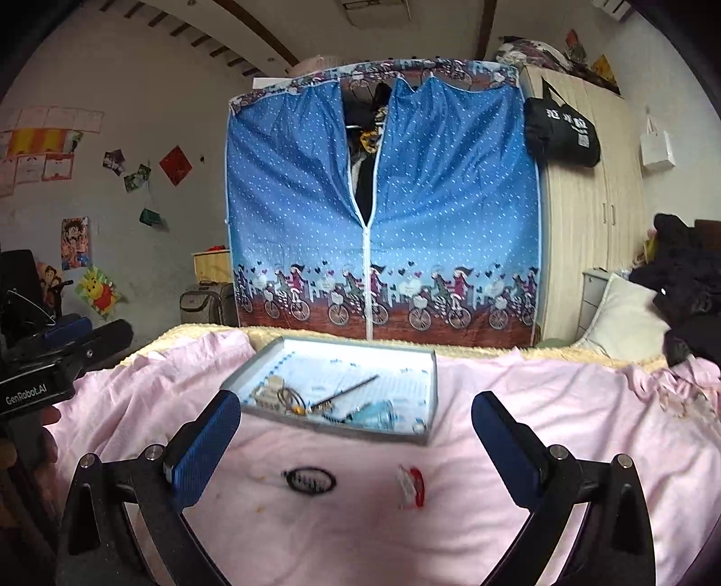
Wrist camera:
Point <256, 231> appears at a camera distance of 128 cm.
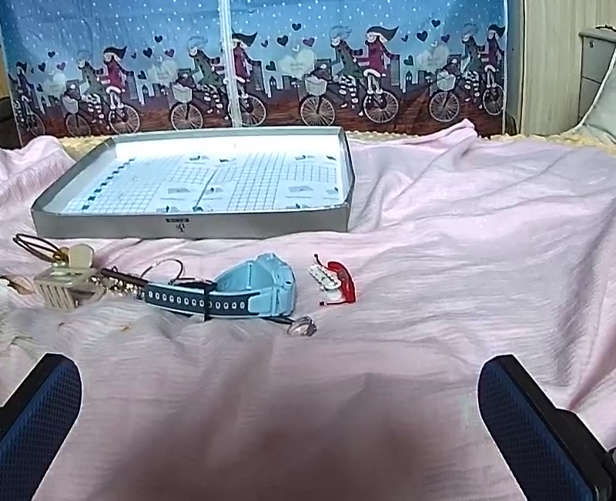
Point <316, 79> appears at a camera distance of 119 cm.
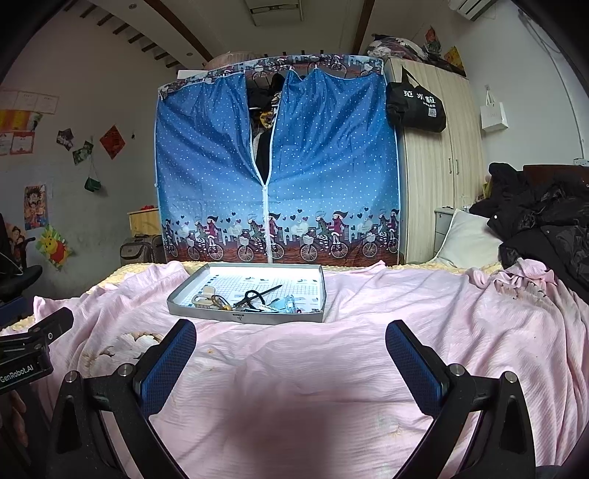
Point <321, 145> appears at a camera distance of 114 cm.
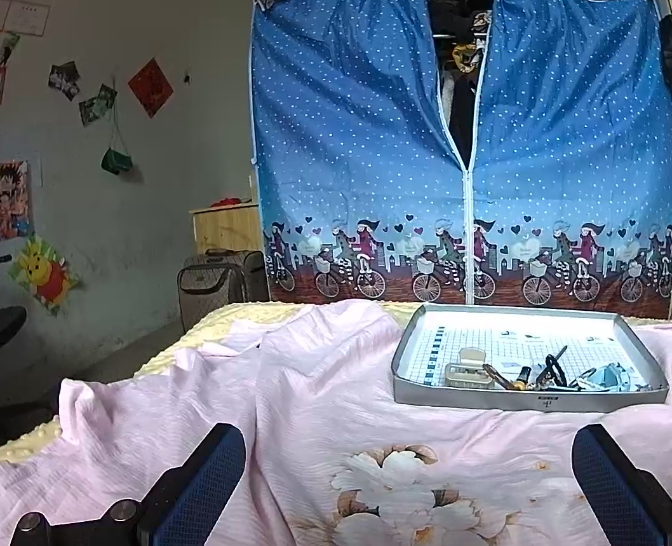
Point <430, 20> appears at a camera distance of 113 cm.
